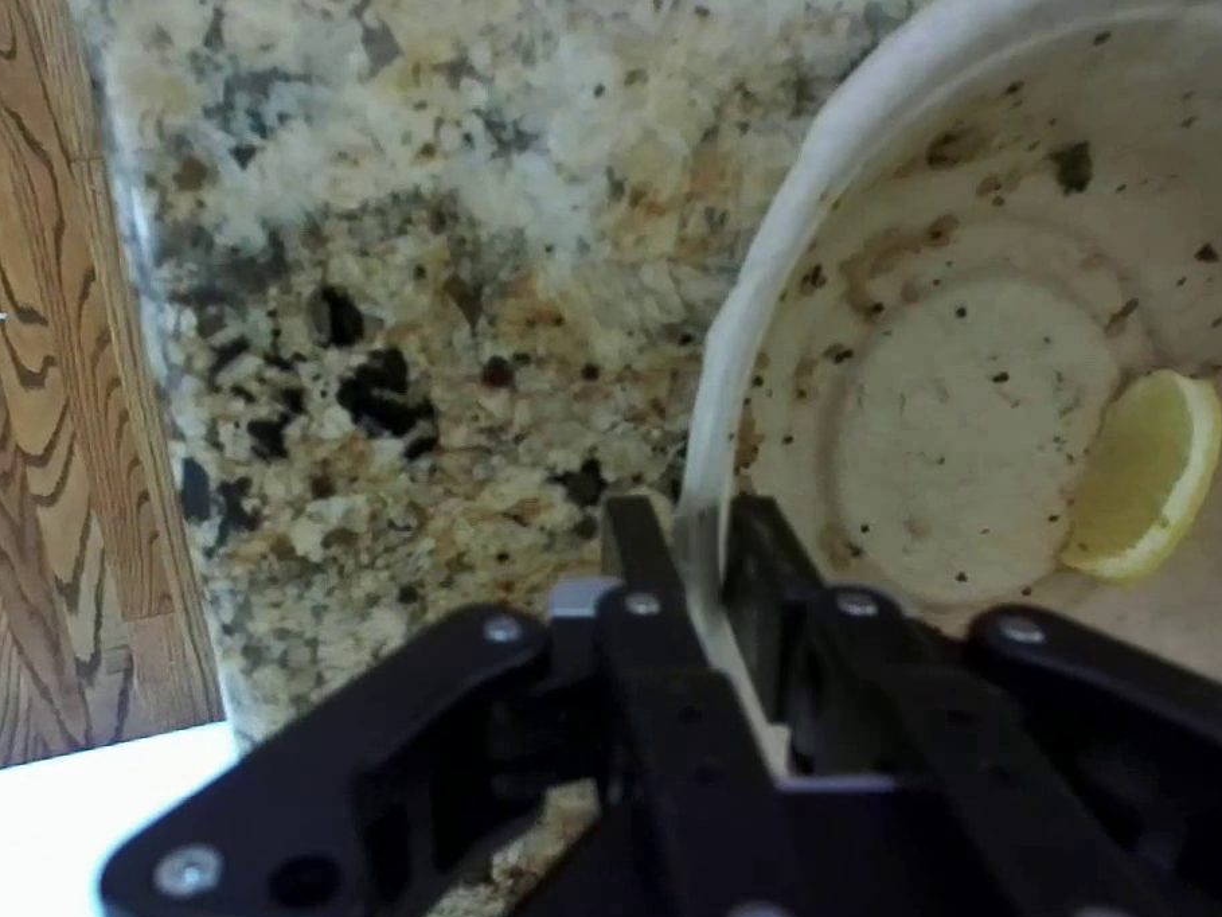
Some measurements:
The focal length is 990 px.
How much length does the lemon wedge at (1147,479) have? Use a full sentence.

At its longest, the lemon wedge at (1147,479) measures roughly 0.053 meters.

